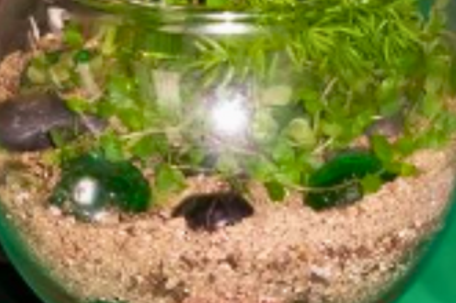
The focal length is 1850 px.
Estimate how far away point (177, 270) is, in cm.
54.5
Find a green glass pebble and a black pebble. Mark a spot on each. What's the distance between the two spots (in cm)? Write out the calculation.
Green glass pebble: at (101, 187), depth ≈ 55.1 cm
Black pebble: at (28, 121), depth ≈ 57.3 cm
Gap across the image ≈ 3.1 cm
Depth gap = 57.3 − 55.1 = 2.2 cm
Distance = √(gap across the image² + depth gap²) = √(3.1² + 2.2²) = 3.8 cm
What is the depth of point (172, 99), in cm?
54.4
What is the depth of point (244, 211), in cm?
54.6
